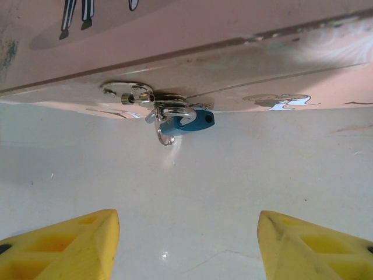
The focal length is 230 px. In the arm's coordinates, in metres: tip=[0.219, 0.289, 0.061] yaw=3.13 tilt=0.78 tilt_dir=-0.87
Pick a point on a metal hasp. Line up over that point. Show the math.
Metal hasp: at (129, 91)
Where the gripper would land: (234, 203)
Offset right in the image: about -0.012 m
Offset up in the image: about 0.051 m
Image right, in the arm's axes = (cos(yaw), sin(yaw)) = (cos(3.13), sin(3.13)) = (-1.000, 0.012)
Image up, in the arm's axes = (-sin(yaw), cos(yaw)) = (-0.012, -1.000)
Move = offset right * image right + offset up * image up = -0.012 * (-1.000, 0.012) + 0.051 * (-0.012, -1.000) = (0.011, -0.051) m
Goal = tip + move = (0.219, 0.289) + (0.011, -0.051) = (0.230, 0.238) m
Distance to move = sqrt(0.011^2 + (-0.051)^2) = 0.052 m
Lined up before moving (within 0.02 m)? 0.052 >= 0.02, so no
